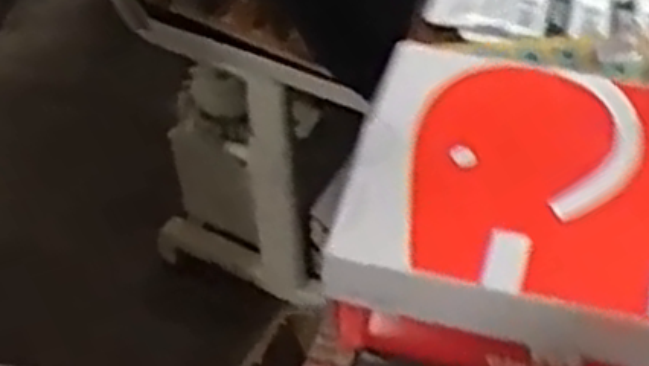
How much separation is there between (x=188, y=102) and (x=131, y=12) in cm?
19.9

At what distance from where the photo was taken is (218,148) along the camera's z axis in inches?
51.71

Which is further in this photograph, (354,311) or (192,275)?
(192,275)

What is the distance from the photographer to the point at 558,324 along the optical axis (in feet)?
1.85

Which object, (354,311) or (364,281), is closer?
(364,281)

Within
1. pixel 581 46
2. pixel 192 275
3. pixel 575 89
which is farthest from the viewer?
pixel 192 275

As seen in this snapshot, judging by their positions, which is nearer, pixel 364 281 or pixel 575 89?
pixel 364 281

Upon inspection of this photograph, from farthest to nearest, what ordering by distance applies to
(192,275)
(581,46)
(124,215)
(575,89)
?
(124,215), (192,275), (581,46), (575,89)

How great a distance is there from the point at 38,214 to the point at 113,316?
23.7 cm

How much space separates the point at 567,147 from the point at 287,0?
1.703 ft

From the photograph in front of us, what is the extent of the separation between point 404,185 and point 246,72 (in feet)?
1.90

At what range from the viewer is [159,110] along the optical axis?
1.84m

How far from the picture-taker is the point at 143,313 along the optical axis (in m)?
1.62

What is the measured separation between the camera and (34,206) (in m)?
1.77

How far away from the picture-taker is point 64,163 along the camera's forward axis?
181.5 cm

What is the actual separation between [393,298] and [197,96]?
2.696ft

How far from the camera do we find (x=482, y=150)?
615mm

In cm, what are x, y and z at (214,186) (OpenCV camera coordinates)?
(-13.5, 0.5, 138.0)

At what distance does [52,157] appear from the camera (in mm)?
1831

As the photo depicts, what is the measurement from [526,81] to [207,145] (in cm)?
72.8

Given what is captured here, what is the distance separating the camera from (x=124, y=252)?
1.72m

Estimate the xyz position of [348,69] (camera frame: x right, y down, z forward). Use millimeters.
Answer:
(23, -113, 1139)

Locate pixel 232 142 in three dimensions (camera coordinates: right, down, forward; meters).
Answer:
(-0.105, -0.046, 1.289)
